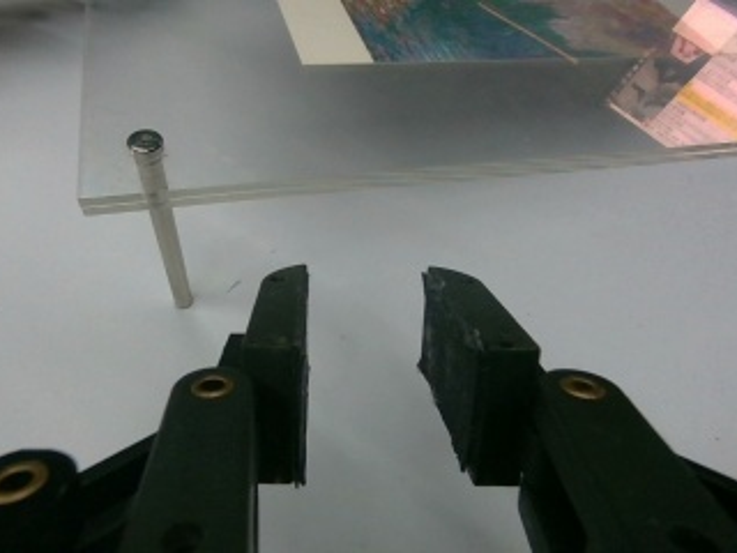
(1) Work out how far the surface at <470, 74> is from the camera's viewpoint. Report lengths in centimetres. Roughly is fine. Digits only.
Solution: 15
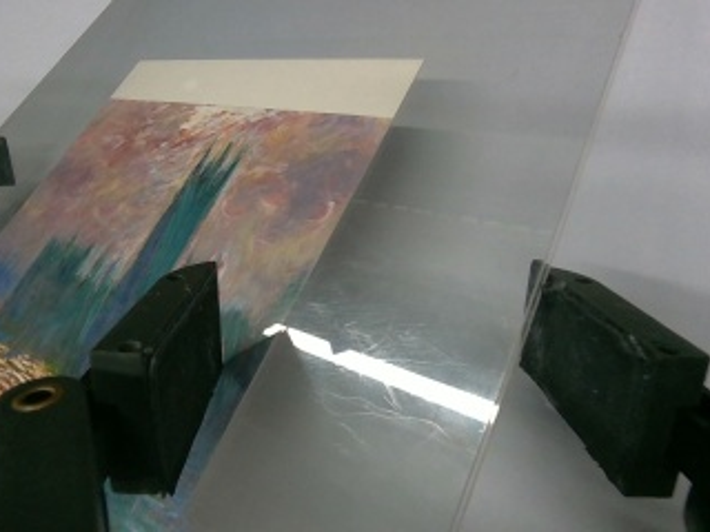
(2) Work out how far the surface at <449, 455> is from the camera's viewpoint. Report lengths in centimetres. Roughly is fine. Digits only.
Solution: 12
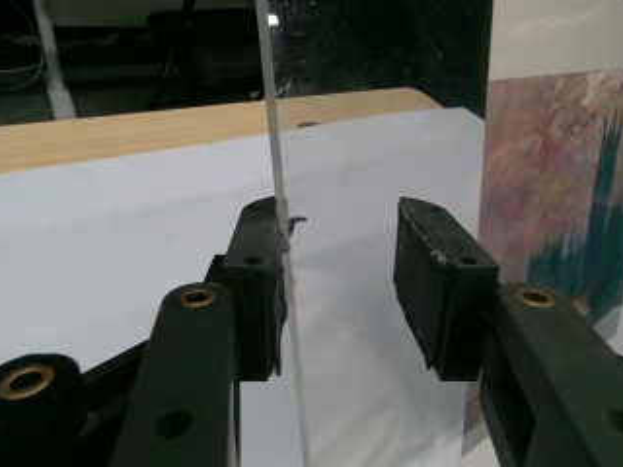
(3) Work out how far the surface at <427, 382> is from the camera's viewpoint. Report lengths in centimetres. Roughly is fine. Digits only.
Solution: 14
